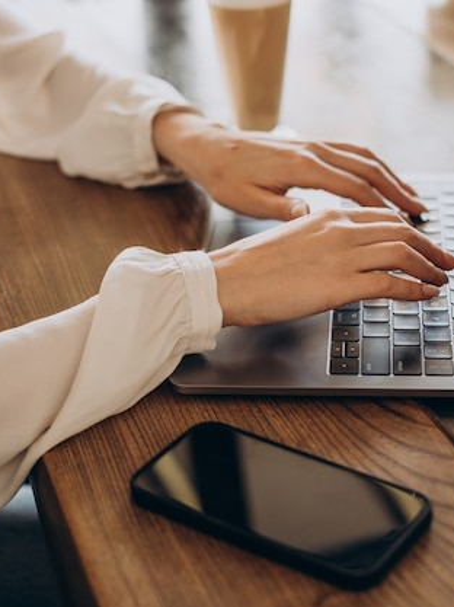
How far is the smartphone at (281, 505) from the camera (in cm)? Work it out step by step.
Edge pixels: (153, 458), (409, 549)
True size across the line of sight ≈ 15.8 cm
Size in the image = √((409 - 153)² + (549 - 458)²) = 272 px
Focal length ≈ 930 px
Distance = focal length × true size / size in the image = 930 × 15.8 / 272 = 54.0 cm
